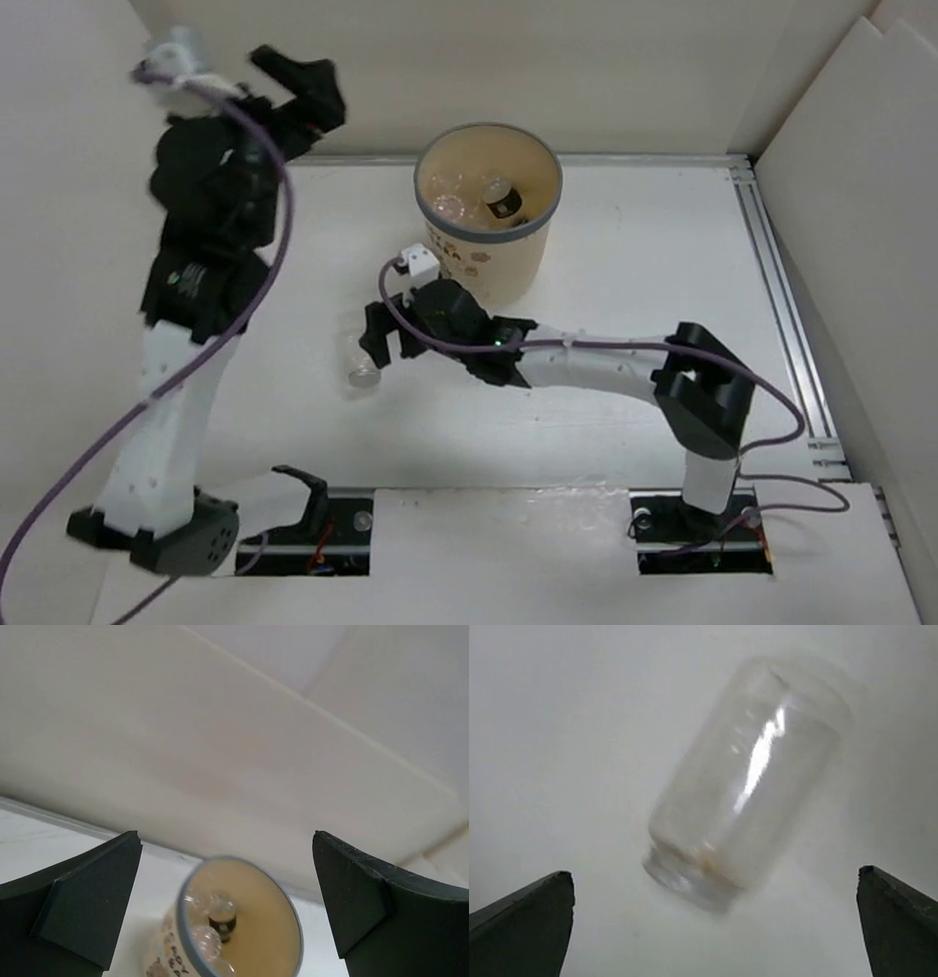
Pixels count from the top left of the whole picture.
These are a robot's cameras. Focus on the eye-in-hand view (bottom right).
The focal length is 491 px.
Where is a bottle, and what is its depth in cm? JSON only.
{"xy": [743, 781], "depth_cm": 27.3}
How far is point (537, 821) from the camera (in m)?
0.358
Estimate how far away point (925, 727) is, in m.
0.274
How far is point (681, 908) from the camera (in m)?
0.302
